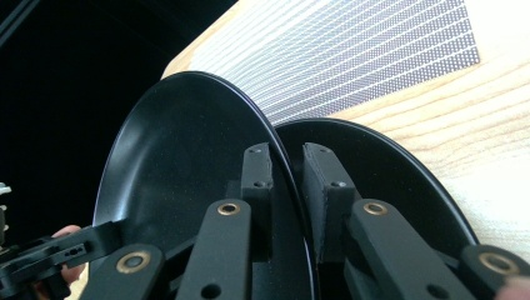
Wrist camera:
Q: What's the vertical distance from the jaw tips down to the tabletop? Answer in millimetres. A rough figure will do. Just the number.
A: 76
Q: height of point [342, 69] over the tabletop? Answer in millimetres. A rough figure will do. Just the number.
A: 0
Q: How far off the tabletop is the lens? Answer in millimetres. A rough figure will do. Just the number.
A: 151
